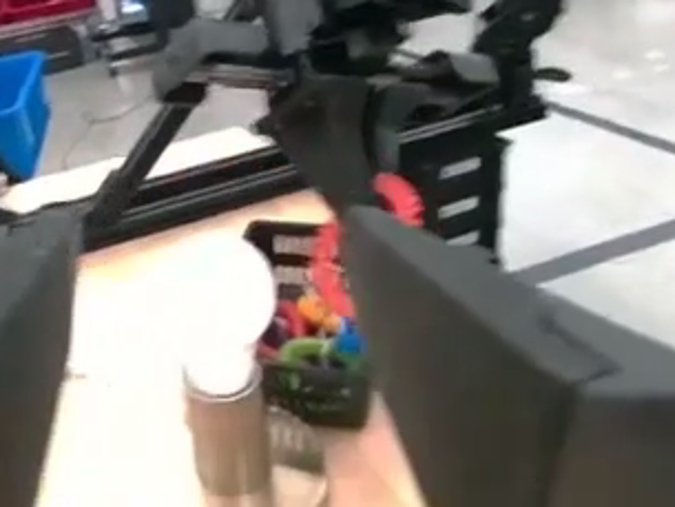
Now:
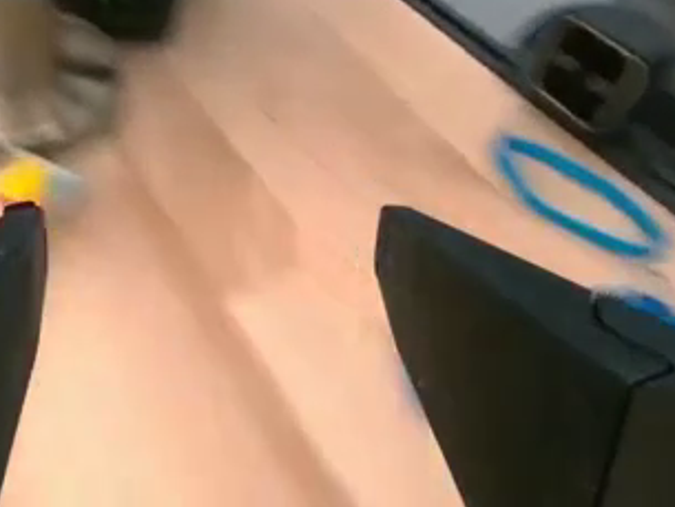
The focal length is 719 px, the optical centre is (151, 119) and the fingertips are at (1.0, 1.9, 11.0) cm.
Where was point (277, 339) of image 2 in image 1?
out of view
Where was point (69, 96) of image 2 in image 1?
[280, 497]
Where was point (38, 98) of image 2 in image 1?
[251, 498]
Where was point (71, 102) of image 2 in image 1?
[282, 502]
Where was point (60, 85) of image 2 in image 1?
[272, 486]
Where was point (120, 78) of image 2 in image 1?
[323, 471]
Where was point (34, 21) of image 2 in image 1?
[250, 424]
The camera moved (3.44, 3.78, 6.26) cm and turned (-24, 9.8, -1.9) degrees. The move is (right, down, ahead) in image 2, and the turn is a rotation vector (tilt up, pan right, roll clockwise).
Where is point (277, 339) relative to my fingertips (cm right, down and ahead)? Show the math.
Match in image 1: out of view, so can't triangulate
Depth by eye ≈ 27.2 cm
Right of the camera = (x - centre x) * depth / focal length = (277 - 151) * 27.2 / 719 = 4.8 cm
Down from the camera = (y - centre y) * depth / focal length = (339 - 119) * 27.2 / 719 = 8.3 cm
Offset = (right, down, depth) - fingertips = (4.8, 8.3, 27.2) - (1.0, 1.9, 11.0) = (3.8, 6.4, 16.2) cm
Between the fingers? no
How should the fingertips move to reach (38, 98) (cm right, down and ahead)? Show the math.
Match in image 1: (251, 498)
Lens distortion: small
Without the rotation = (251, 498) rotated by (24, -9.8, 1.9) degrees = (115, 166)
Shift in x = 115 - 38 = 77 px
Pixels from centre = 115 - 151 = -36 px
Depth = (focal length * move right - pixels from centre * move ahead) / shift = (719 * 3.44 - (-36) * 6.26) / 77 = (2473.36 - (-225.36)) / 77 = 2698.72 / 77 = 35.0 cm
Right of the camera = (x - centre x) * depth / focal length = (38 - 151) * 35.0 / 719 = -5.5 cm
Down from the camera = (y - centre y) * depth / focal length = (98 - 119) * 35.0 / 719 = -1.0 cm
Offset = (right, down, depth) - fingertips = (-5.5, -1.0, 35.0) - (1.0, 1.9, 11.0) = (-6.5, -2.9, 24.0) cm
Between the fingers? no
